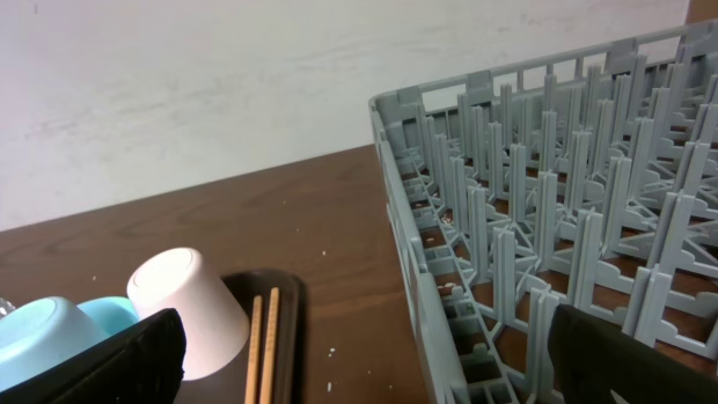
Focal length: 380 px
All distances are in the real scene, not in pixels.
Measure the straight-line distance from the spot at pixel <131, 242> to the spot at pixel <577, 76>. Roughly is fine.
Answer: They're about 61 centimeters apart.
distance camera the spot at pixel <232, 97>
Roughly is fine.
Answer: About 56 centimeters.
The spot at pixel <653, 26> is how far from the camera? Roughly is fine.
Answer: Estimated at 57 centimeters.
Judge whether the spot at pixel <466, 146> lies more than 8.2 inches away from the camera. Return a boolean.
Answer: True
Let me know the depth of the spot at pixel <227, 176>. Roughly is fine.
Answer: Close to 63 centimeters.
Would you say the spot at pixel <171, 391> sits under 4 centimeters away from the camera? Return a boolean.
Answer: False
